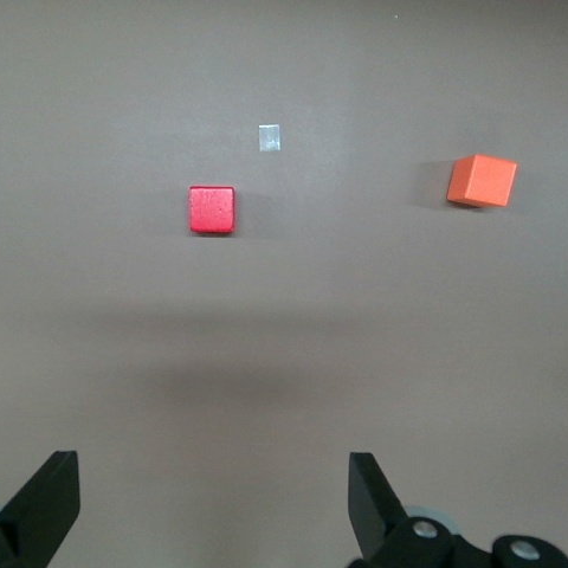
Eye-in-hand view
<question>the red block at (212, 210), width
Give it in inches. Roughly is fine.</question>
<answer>About 2 inches across.</answer>
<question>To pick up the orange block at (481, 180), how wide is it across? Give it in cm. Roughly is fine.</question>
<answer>Somewhere near 7 centimetres.</answer>
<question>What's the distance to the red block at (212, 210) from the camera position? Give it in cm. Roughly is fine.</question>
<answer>I'd estimate 50 centimetres.</answer>
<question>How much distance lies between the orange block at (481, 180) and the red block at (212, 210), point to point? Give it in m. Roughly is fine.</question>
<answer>My estimate is 0.29 metres.</answer>
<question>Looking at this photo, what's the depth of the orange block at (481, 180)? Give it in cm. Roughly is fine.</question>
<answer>Somewhere near 50 centimetres.</answer>
